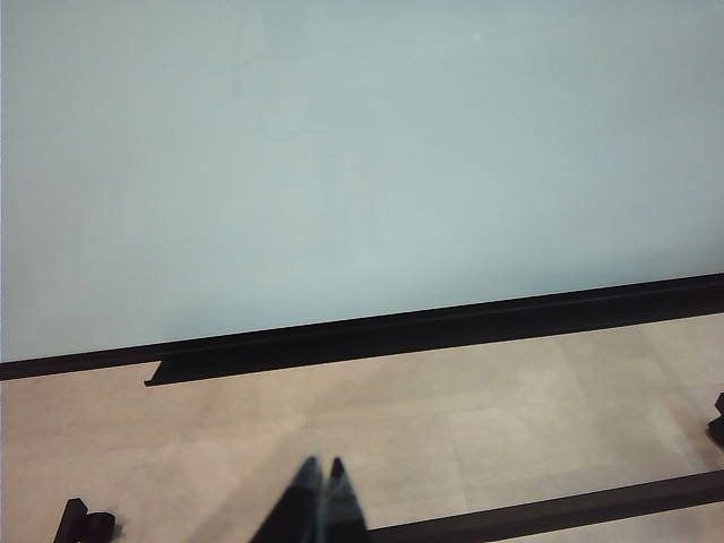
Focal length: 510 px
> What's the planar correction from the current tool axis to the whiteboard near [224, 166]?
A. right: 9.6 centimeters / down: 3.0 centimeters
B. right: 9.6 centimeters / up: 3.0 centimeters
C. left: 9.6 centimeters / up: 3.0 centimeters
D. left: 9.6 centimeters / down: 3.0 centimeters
D. left: 9.6 centimeters / down: 3.0 centimeters
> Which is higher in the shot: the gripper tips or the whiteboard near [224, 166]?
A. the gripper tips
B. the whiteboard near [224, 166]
B. the whiteboard near [224, 166]
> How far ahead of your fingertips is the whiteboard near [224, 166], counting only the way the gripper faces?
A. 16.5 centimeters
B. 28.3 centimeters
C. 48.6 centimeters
B. 28.3 centimeters
